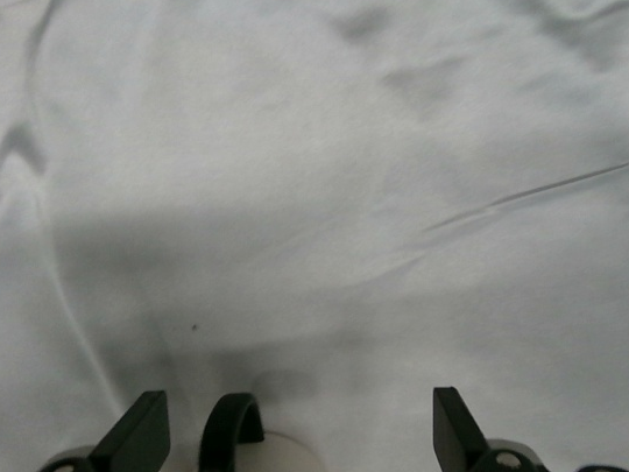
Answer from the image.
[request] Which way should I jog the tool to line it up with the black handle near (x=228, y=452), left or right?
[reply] left
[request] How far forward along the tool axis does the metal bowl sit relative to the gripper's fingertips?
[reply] not in this picture
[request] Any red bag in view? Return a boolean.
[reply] false
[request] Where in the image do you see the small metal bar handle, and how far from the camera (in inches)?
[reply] not in this picture
